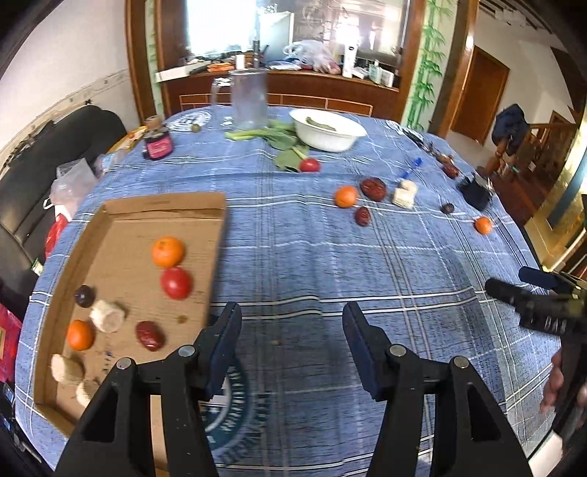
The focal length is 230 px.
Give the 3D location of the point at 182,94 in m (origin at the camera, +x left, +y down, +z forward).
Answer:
(0.582, -0.809, 0.891)

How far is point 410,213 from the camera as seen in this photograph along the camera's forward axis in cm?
31.3

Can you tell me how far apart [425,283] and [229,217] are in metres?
0.257

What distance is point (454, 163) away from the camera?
0.433 meters

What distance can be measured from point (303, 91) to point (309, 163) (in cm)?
70.9

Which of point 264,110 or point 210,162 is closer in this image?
point 210,162

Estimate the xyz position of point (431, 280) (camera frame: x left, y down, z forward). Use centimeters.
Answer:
(-17.0, 4.1, 23.7)

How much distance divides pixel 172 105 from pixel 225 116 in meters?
0.816

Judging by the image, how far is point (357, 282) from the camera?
23.2cm

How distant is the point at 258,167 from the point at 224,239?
148 millimetres

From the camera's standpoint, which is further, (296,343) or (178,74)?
(178,74)

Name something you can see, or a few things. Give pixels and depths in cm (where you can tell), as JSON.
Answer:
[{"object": "pale block", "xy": [404, 193], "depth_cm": 30.6}, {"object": "smaller date", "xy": [362, 215], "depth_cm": 28.1}, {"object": "orange mandarin", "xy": [346, 196], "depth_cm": 29.0}, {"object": "large red date", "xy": [373, 188], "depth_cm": 31.4}, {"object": "dark round fruit", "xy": [84, 295]}, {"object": "cardboard tray", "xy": [165, 204], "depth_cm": 25.4}]

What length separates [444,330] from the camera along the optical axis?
0.195 m

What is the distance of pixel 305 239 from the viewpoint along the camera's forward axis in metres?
0.262

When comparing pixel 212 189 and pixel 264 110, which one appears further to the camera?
pixel 264 110

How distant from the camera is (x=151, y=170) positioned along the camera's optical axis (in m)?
0.343

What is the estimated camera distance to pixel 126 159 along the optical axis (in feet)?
1.208

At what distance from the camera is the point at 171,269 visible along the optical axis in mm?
196
